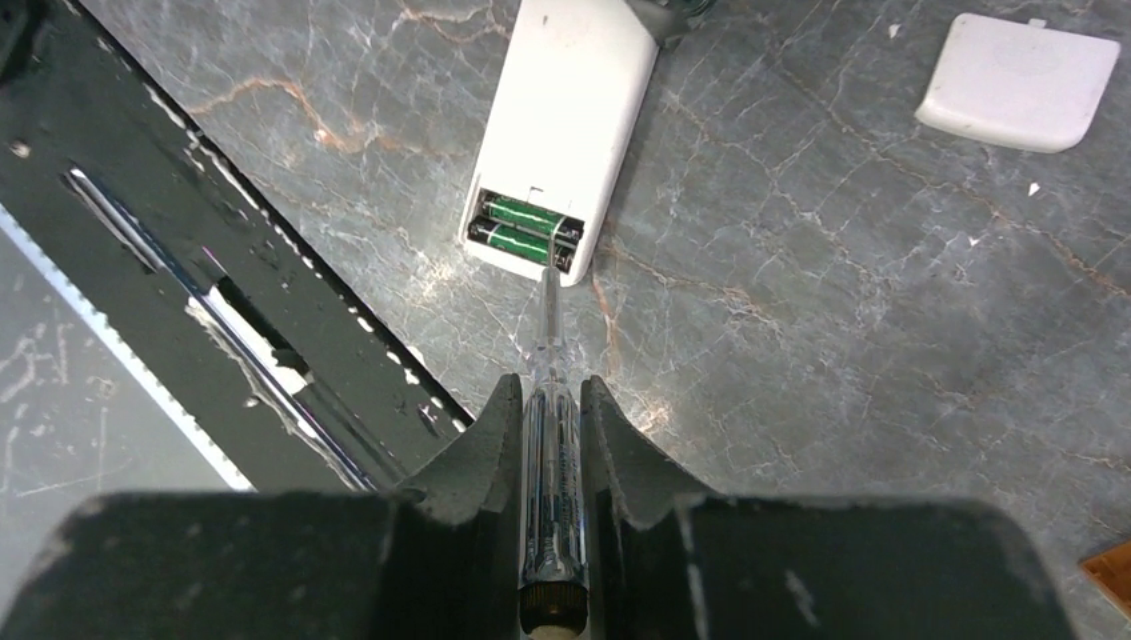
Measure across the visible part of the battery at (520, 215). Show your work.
Physical span: about 4.2 cm
Edges: (483, 203), (581, 236)
Apparent span = sqrt((581 - 483)^2 + (236 - 203)^2) = 103 px
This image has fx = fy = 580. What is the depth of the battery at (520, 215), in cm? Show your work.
Depth = focal length * physical span / apparent span = 580 * 4.2 / 103 = 23.7 cm
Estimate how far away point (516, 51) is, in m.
0.216
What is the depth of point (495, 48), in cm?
23.5
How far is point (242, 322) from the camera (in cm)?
28.8
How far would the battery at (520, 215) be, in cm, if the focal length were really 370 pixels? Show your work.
Depth = focal length * physical span / apparent span = 370 * 4.2 / 103 = 15.1 cm
